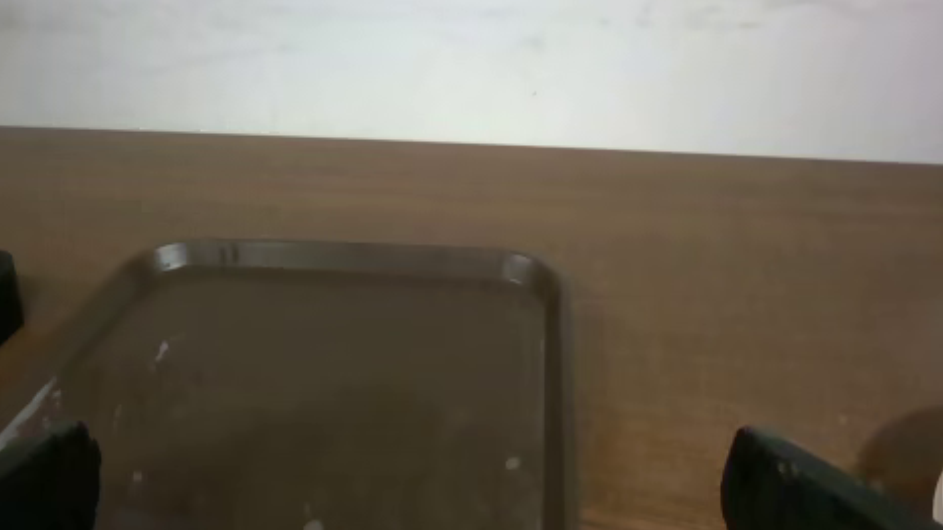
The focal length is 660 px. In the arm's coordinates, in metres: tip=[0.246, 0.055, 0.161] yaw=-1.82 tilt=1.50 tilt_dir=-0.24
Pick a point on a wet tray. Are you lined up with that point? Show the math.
Wet tray: pixel (316, 387)
Where the gripper would land, going straight down: below the image
Error right in the image ≈ -0.063 m
Error up in the image ≈ 0.202 m
Image right, in the arm's axes = (cos(yaw), sin(yaw)) = (cos(-1.82), sin(-1.82)) = (-0.247, -0.969)
Image up, in the arm's axes = (-sin(yaw), cos(yaw)) = (0.969, -0.247)
Move = error right × image right + error up × image up = -0.063 × (-0.247, -0.969) + 0.202 × (0.969, -0.247) = (0.211, 0.011) m
Goal = tip + move = (0.246, 0.055) + (0.211, 0.011) = (0.457, 0.066) m
Distance to move = √(0.211² + 0.011²) = 0.211 m
Lined up (within 0.02 m)? 0.211 ≥ 0.02, so no
